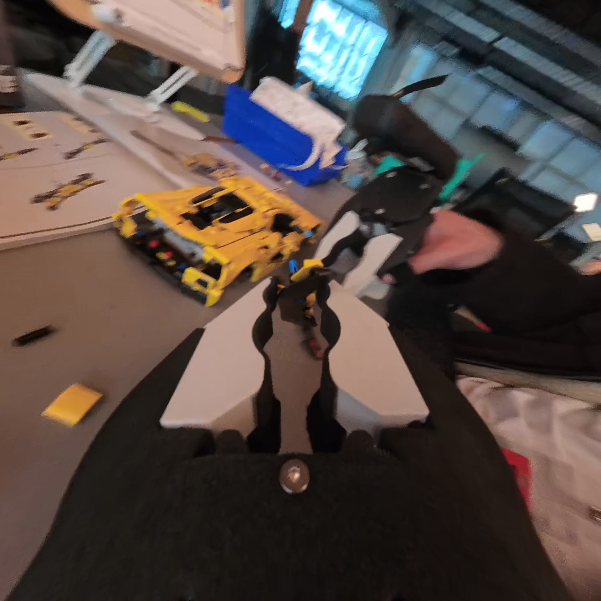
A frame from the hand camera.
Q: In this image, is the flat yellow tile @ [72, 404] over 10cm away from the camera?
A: yep
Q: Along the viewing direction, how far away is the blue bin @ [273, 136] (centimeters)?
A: 59.3
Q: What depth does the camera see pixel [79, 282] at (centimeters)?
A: 19.1
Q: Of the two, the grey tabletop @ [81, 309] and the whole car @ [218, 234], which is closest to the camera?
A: grey tabletop
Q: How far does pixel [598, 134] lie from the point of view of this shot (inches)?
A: 169.8
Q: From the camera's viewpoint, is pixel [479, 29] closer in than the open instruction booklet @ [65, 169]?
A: nope
